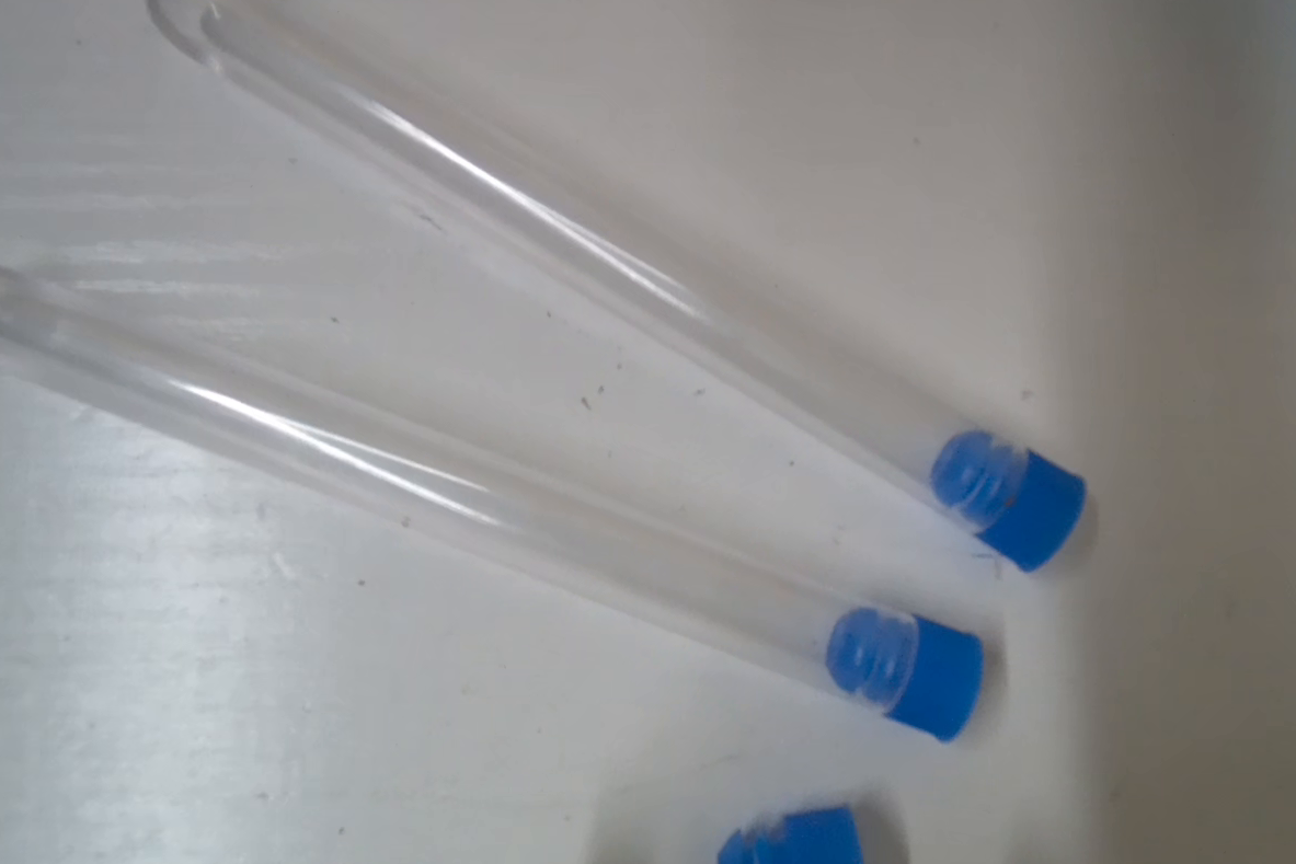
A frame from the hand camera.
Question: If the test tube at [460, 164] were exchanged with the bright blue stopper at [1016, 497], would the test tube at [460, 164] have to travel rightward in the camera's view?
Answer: Yes.

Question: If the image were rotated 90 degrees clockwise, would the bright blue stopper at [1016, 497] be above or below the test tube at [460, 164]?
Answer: Below.

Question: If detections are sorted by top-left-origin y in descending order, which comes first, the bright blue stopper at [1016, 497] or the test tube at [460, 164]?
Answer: The bright blue stopper.

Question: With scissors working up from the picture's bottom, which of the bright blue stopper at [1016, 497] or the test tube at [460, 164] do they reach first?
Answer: The bright blue stopper.

